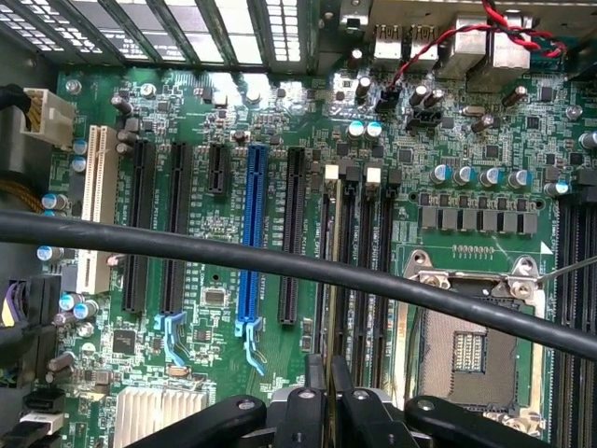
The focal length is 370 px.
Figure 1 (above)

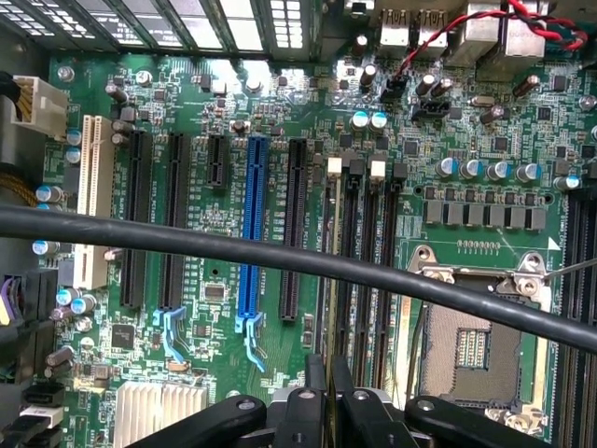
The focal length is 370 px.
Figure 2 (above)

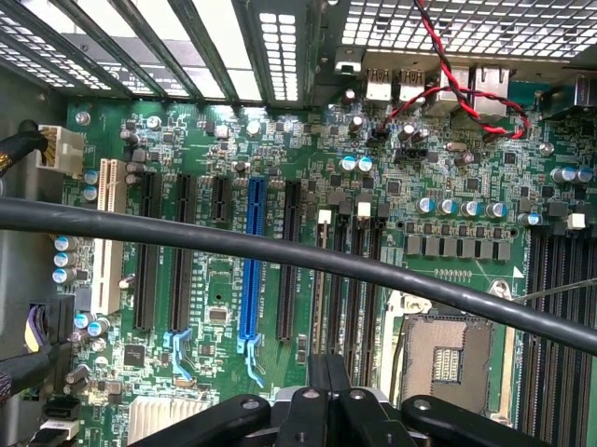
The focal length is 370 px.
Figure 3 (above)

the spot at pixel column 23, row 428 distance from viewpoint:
20.7cm
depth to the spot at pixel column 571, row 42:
16.1cm
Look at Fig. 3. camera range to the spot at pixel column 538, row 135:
21.4cm
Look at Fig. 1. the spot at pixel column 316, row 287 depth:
19.5cm
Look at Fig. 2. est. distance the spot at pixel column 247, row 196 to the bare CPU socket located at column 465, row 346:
13.6cm
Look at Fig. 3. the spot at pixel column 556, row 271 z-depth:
21.1cm
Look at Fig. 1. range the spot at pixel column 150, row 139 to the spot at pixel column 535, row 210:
21.2cm
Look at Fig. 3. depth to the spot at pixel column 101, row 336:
21.5cm
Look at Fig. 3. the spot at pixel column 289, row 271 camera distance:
20.7cm
